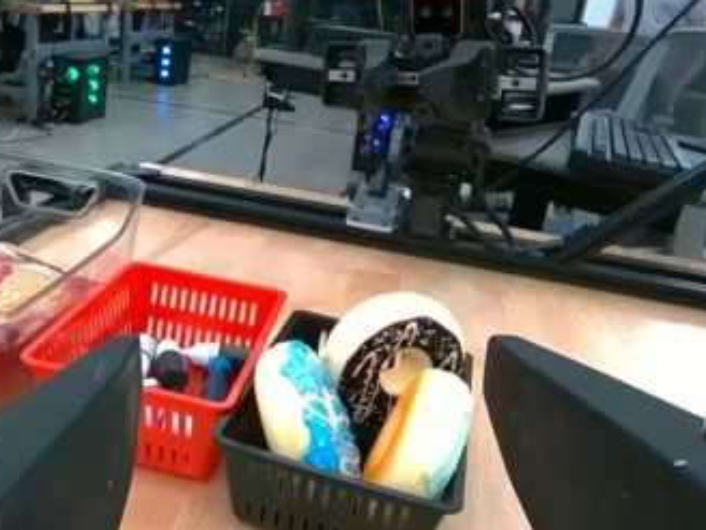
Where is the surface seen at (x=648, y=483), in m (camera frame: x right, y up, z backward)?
(0.029, -0.022, -0.076)

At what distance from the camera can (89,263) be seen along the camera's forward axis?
460 millimetres

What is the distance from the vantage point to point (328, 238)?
0.76m

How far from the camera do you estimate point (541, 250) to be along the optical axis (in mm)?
750

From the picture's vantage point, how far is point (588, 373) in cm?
9.5

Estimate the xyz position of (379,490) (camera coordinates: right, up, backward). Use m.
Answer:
(0.010, -0.095, -0.305)

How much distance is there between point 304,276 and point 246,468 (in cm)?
33.5

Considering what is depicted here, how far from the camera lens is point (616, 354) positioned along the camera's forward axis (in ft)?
1.99

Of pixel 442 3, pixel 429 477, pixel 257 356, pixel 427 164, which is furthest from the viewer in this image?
pixel 427 164

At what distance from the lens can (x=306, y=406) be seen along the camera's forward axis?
329mm

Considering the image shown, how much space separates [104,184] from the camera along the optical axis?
73.8 centimetres

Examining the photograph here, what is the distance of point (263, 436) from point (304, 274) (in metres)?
0.30

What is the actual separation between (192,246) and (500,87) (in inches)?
12.49

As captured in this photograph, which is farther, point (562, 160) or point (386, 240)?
point (562, 160)

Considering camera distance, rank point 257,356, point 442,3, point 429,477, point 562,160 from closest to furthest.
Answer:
point 429,477
point 257,356
point 442,3
point 562,160

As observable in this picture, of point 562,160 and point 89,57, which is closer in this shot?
point 562,160

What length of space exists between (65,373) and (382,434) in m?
0.27

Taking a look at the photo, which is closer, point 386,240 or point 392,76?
point 392,76

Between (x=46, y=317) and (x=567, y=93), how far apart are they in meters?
1.09

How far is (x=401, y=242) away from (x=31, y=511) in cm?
69.2

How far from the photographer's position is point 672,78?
1569 mm

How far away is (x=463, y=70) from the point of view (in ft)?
1.78

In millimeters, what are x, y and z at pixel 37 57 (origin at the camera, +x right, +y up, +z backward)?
(-2058, 1362, -4263)
